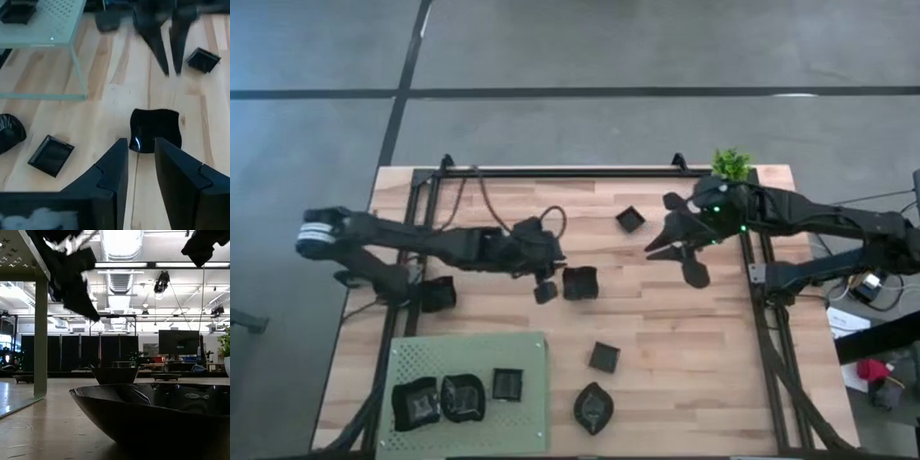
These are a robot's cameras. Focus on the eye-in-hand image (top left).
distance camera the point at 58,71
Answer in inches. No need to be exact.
I'd say 20 inches.
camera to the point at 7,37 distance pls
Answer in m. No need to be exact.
0.35 meters or so.
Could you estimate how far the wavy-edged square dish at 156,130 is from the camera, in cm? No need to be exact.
Depth: 37 centimeters.
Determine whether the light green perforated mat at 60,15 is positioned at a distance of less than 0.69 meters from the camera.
yes
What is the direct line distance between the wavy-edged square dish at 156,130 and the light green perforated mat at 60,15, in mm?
264 millimeters
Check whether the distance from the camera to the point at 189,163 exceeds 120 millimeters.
no
